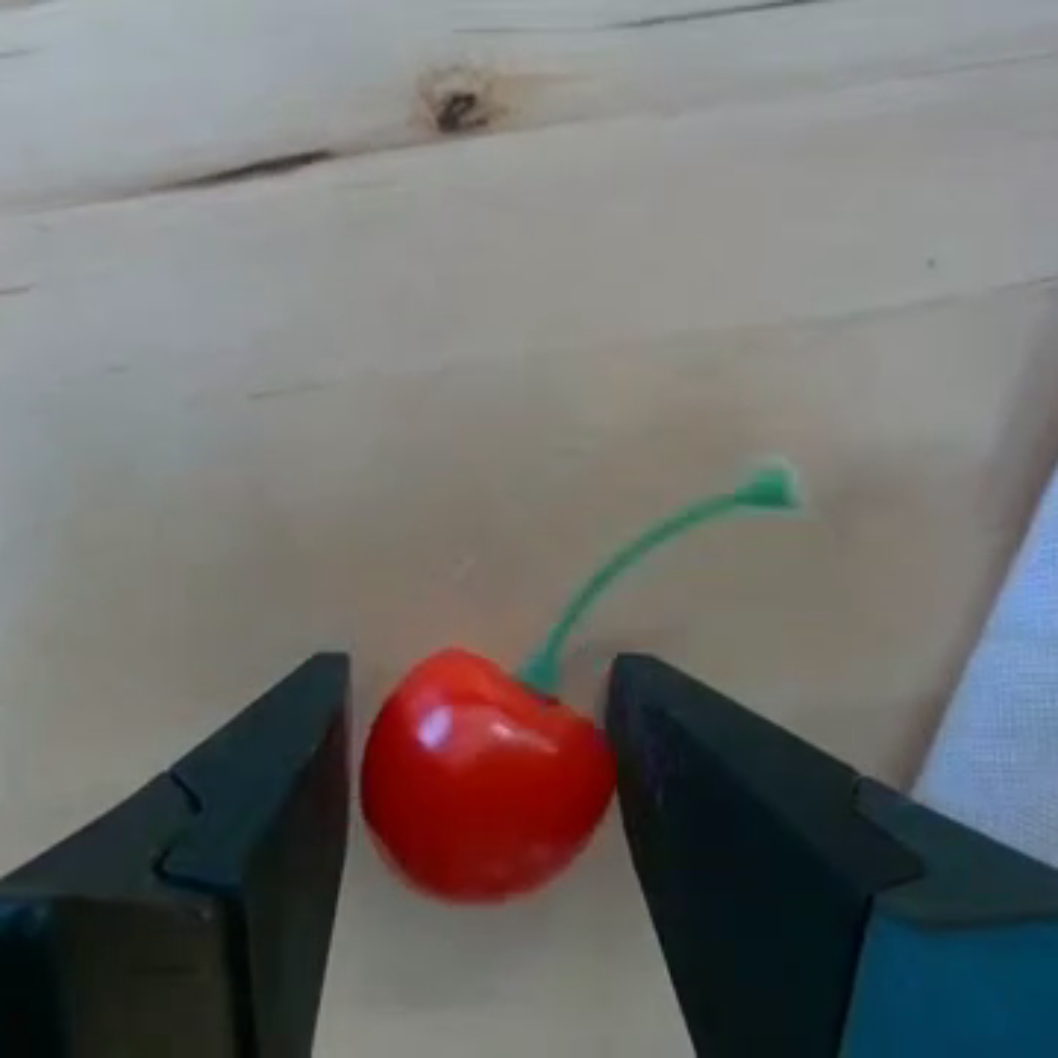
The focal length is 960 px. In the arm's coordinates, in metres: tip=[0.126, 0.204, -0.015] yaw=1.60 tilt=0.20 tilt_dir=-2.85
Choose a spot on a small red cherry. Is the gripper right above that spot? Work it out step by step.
Small red cherry: at (486, 768)
Going straight down, the gripper lands at: (501, 708)
Gap right in the image ≈ -0.002 m
Gap up in the image ≈ -0.001 m
Image right, in the arm's axes = (cos(yaw), sin(yaw)) = (cos(1.60), sin(1.60)) = (-0.029, 1.000)
Image up, in the arm's axes = (-sin(yaw), cos(yaw)) = (-1.000, -0.029)
Move = gap right × image right + gap up × image up = -0.002 × (-0.029, 1.000) + (-0.001) × (-1.000, -0.029) = (0.001, -0.002) m
Target = tip + move = (0.126, 0.204) + (0.001, -0.002) = (0.127, 0.202) m
Length of the move = √(0.001² + (-0.002)²) = 0.002 m
Lined up (within 0.02 m)? 0.002 < 0.02, so yes
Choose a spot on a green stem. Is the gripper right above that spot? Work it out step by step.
Green stem: at (768, 495)
Going straight down, the gripper lands at: (501, 708)
Gap right in the image ≈ 0.030 m
Gap up in the image ≈ 0.024 m
Image right, in the arm's axes = (cos(yaw), sin(yaw)) = (cos(1.60), sin(1.60)) = (-0.029, 1.000)
Image up, in the arm's axes = (-sin(yaw), cos(yaw)) = (-1.000, -0.029)
Move = gap right × image right + gap up × image up = 0.030 × (-0.029, 1.000) + 0.024 × (-1.000, -0.029) = (-0.025, 0.029) m
Target = tip + move = (0.126, 0.204) + (-0.025, 0.029) = (0.101, 0.233) m
Length of the move = √((-0.025)² + 0.029²) = 0.038 m
Lined up (within 0.02 m)? 0.038 ≥ 0.02, so no
